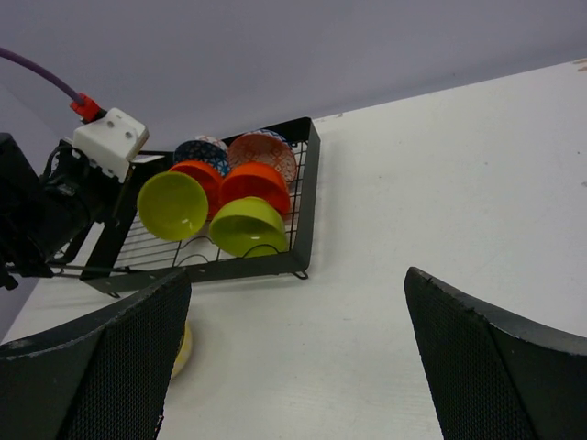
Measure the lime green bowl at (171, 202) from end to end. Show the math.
Actual span ≈ 10.0 cm
Edge pixels: (137, 206), (207, 206)
Apparent span = 207 − 137 = 70 px
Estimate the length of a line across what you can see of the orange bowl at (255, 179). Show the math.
Actual span ≈ 9.4 cm
Edge pixels: (224, 181), (287, 191)
Apparent span = √((287 − 224)² + (191 − 181)²) = 64 px
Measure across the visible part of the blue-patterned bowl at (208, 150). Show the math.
Actual span ≈ 9.0 cm
Edge pixels: (179, 145), (227, 159)
Apparent span = √((227 − 179)² + (159 − 145)²) = 50 px
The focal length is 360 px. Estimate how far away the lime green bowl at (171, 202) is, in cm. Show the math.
Distance from the camera = focal length × actual span / apparent span = 360 × 10.0 / 70 = 51.4 cm
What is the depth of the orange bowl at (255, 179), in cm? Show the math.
Distance from the camera = focal length × actual span / apparent span = 360 × 9.4 / 64 = 52.9 cm
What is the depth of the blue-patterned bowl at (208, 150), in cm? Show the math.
Distance from the camera = focal length × actual span / apparent span = 360 × 9.0 / 50 = 64.8 cm
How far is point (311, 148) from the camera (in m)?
0.586
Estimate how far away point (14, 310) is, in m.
0.752
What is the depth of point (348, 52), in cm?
63.4
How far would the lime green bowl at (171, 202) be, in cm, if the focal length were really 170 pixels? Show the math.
Distance from the camera = focal length × actual span / apparent span = 170 × 10.0 / 70 = 24.3 cm
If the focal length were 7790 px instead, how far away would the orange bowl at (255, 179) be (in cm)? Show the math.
Distance from the camera = focal length × actual span / apparent span = 7790 × 9.4 / 64 = 1144.2 cm
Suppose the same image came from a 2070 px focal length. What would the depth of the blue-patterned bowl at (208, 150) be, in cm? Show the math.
Distance from the camera = focal length × actual span / apparent span = 2070 × 9.0 / 50 = 372.6 cm
